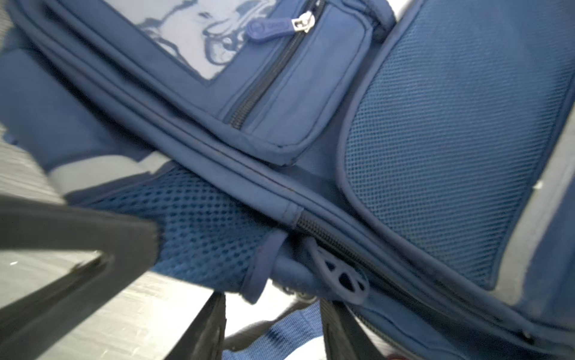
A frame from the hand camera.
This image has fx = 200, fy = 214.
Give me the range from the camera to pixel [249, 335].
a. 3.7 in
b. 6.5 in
b
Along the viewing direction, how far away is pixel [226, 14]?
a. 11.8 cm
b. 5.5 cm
a
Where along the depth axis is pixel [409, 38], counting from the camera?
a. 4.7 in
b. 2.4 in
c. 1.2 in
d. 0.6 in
a
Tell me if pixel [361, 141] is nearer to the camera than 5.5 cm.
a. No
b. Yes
a
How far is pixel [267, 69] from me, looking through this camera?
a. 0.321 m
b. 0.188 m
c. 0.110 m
c
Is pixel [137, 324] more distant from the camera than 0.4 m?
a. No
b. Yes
a
